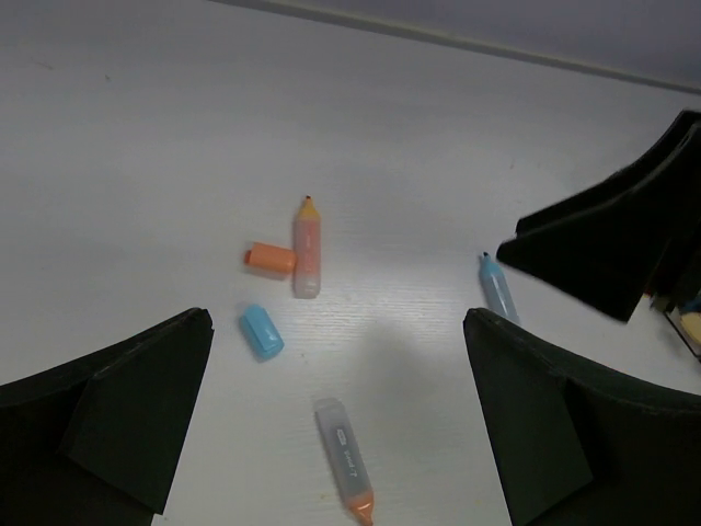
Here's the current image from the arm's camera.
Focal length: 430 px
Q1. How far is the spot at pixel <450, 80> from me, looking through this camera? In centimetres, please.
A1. About 56.4 cm from the camera.

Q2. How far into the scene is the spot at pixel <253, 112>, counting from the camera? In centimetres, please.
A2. 45.4 cm.

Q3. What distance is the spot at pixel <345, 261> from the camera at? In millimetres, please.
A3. I'd estimate 420 mm.

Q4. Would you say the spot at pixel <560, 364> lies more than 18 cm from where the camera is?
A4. No.

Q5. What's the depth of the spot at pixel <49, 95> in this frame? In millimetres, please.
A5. About 395 mm.

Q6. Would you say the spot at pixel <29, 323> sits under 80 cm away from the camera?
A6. Yes.

